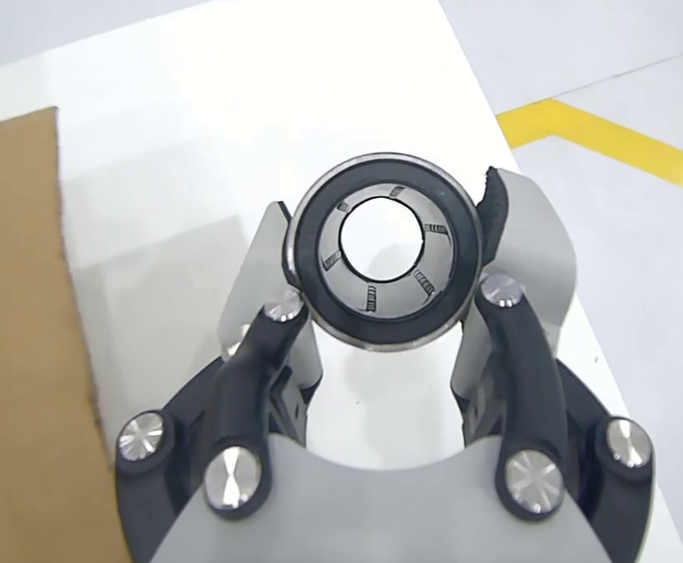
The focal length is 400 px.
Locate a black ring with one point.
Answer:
(387, 252)

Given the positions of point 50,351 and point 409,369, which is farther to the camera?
point 409,369

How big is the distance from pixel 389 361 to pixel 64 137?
31.0cm

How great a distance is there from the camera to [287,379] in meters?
0.090

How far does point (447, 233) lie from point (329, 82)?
26.4 cm

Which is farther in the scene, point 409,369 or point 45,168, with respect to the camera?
point 409,369

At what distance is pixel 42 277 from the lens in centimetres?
13.8

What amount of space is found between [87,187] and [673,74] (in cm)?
130.8

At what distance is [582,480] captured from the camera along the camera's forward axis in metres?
0.072

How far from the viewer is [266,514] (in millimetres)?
64

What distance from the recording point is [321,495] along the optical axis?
0.214ft

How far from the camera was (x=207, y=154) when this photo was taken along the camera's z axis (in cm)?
31.8

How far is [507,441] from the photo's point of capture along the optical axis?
2.62 inches

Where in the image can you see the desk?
[381, 54]

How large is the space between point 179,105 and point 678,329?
103.3cm

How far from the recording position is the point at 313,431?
297 millimetres

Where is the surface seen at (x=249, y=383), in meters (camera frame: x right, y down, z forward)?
(-0.017, 0.018, 0.080)

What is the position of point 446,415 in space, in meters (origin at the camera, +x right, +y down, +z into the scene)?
(0.071, 0.093, 0.288)

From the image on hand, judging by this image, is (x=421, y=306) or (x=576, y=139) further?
(x=576, y=139)
